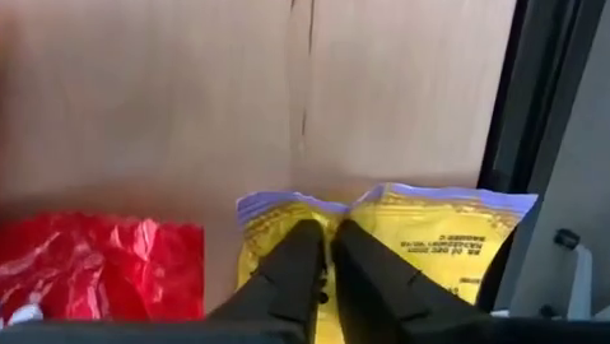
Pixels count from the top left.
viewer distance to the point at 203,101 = 81mm.
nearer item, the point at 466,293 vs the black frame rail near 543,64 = The black frame rail near 543,64.
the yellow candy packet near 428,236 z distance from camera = 108mm.
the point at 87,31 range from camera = 71mm.
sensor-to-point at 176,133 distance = 83mm.
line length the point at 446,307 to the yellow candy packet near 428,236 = 45mm.
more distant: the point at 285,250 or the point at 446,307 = The point at 285,250.
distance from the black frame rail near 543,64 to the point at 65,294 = 114mm.
